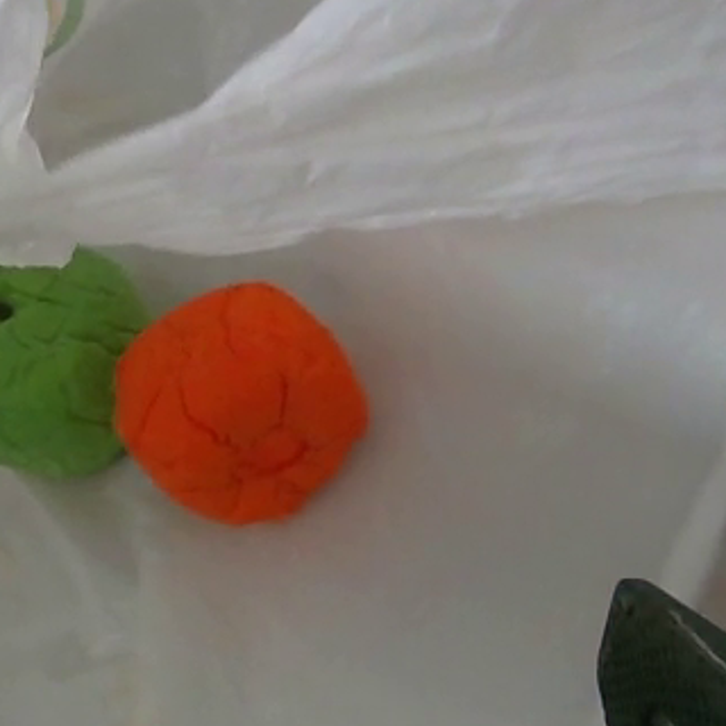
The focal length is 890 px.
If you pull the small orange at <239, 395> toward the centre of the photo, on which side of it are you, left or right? right
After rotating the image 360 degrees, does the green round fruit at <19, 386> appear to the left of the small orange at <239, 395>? yes
